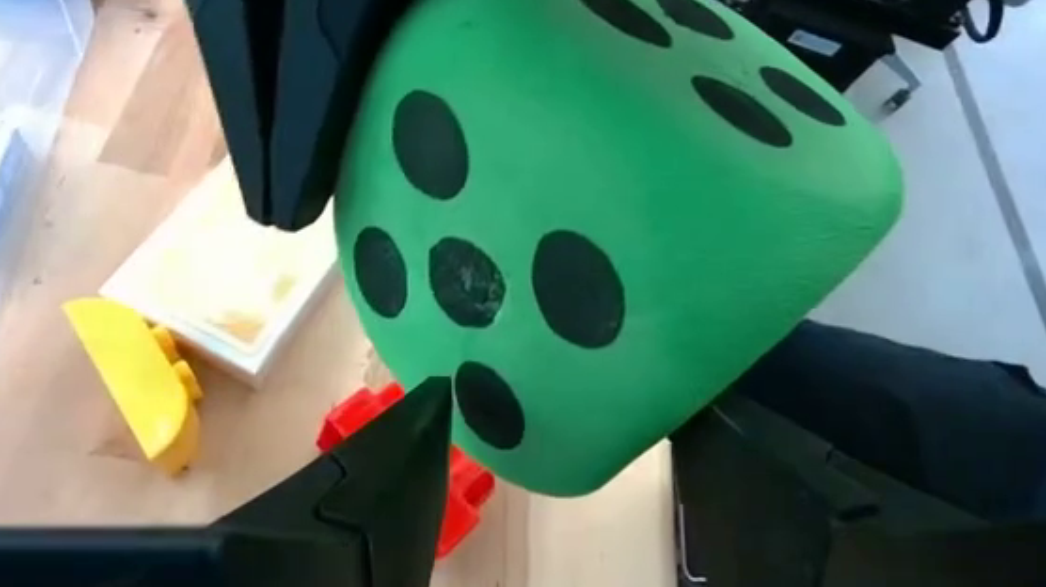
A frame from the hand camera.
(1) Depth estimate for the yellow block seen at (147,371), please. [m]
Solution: 0.206 m
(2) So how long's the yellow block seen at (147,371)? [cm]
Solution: 6.7 cm
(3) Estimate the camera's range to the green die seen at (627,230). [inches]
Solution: 2.8 in
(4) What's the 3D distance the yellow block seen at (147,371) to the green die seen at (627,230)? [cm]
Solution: 19.3 cm
